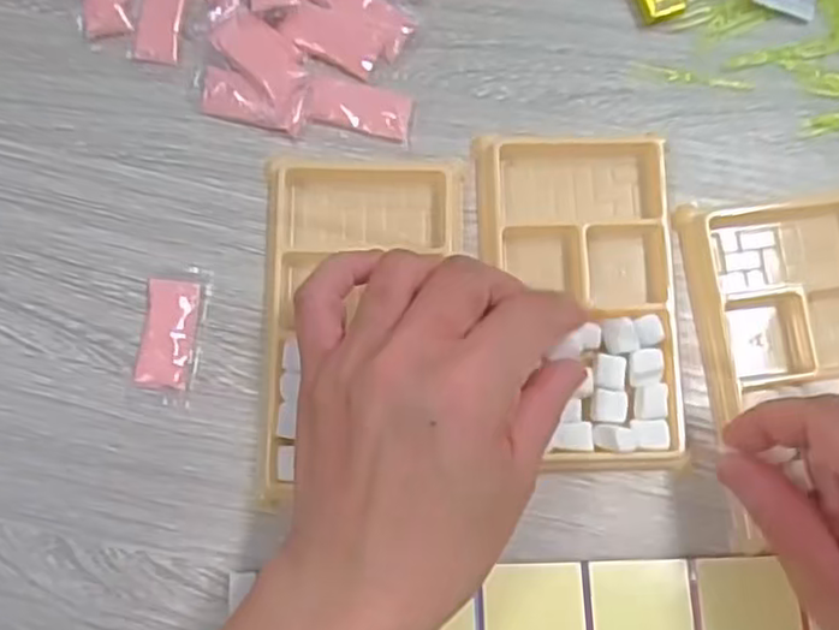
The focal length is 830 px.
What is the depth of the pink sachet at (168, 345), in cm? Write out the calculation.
Opposite edges: (188, 267), (166, 405)
Physical span ≈ 5.5 cm
Apparent span = √((188 - 166)² + (405 - 267)²) = 140 px
Distance = focal length × physical span / apparent span = 830 × 5.5 / 140 = 32.6 cm
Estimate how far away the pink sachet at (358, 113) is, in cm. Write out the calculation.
Opposite edges: (307, 94), (410, 120)
Physical span ≈ 4.4 cm
Apparent span = √((410 - 307)² + (120 - 94)²) = 106 px
Distance = focal length × physical span / apparent span = 830 × 4.4 / 106 = 34.5 cm
